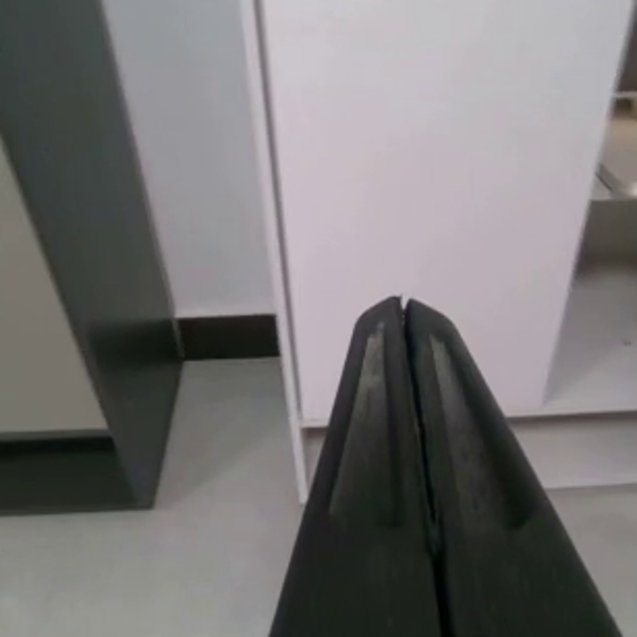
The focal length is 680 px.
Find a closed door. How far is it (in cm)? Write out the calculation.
Position in the image: (436, 156)
Edge pixels: (279, 198), (588, 198)
Apparent span = 588 − 279 = 309 px
True span ≈ 26.3 cm
Distance from the camera = focal length × true span / apparent span = 680 × 26.3 / 309 = 57.9 cm
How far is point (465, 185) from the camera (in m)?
0.570
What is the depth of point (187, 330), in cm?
101.5
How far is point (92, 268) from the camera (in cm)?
68.6
